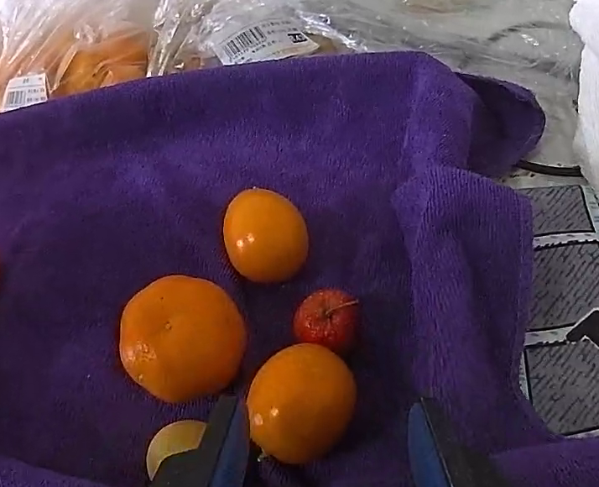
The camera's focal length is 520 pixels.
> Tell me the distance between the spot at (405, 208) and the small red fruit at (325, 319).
50 mm
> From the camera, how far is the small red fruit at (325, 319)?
167 mm
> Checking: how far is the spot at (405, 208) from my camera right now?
183 mm
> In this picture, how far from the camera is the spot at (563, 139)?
222 mm
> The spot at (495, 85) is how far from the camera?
217 mm
